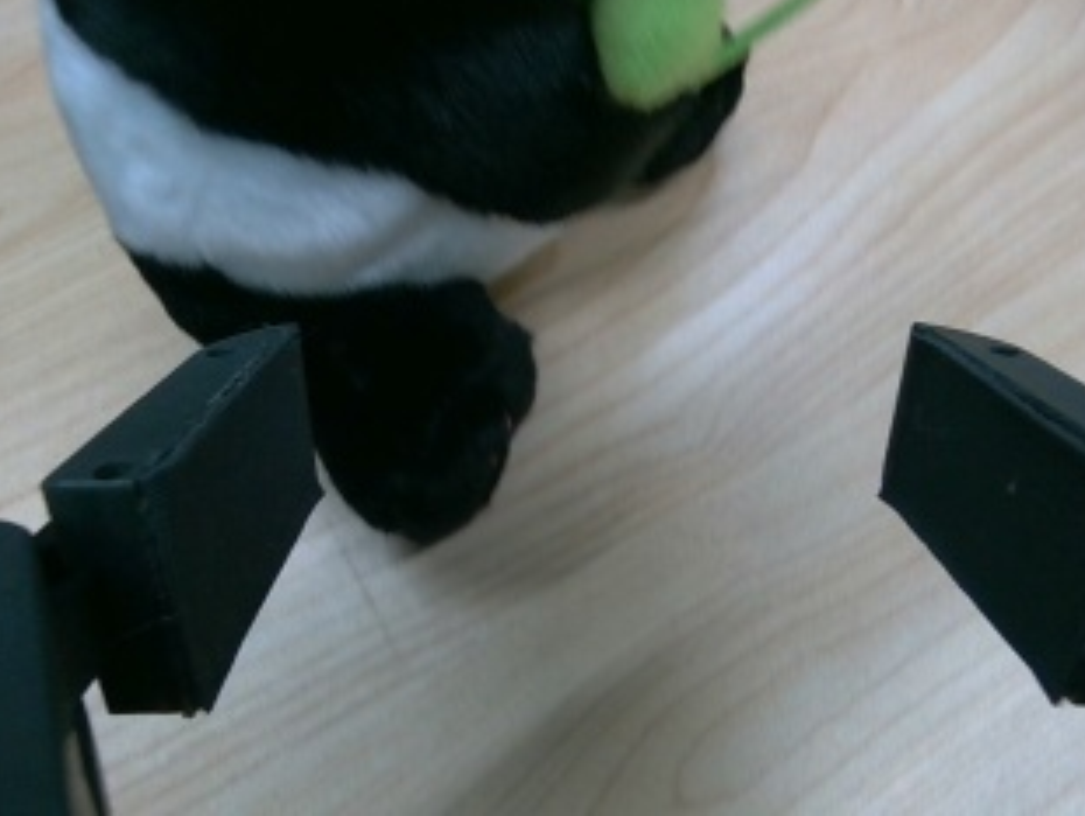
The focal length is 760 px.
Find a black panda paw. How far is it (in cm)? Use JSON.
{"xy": [418, 365], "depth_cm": 13.5}
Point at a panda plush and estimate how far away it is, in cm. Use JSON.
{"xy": [348, 134], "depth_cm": 10.3}
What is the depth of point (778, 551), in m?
0.158
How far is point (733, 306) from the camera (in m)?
0.189
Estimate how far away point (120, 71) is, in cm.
10.2
